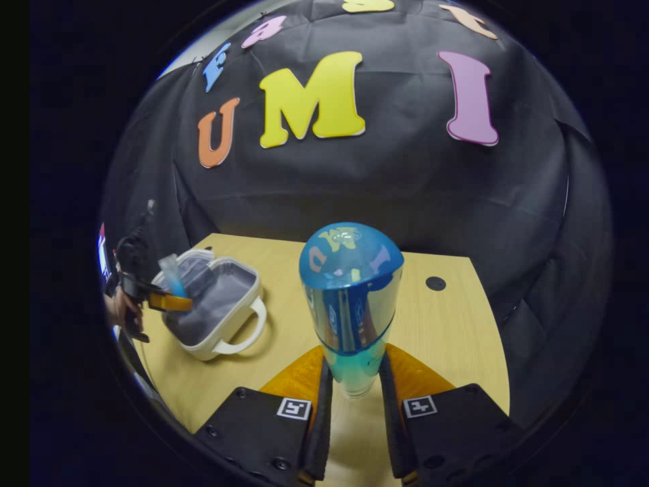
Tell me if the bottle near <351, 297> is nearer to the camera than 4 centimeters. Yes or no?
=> no
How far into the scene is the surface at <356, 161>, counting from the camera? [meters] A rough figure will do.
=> about 0.60 meters
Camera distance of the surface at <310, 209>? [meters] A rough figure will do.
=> about 0.73 meters
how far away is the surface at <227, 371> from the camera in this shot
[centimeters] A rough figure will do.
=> about 34 centimeters
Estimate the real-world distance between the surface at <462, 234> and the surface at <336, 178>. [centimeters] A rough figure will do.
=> about 44 centimeters
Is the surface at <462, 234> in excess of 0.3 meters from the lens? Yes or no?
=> yes
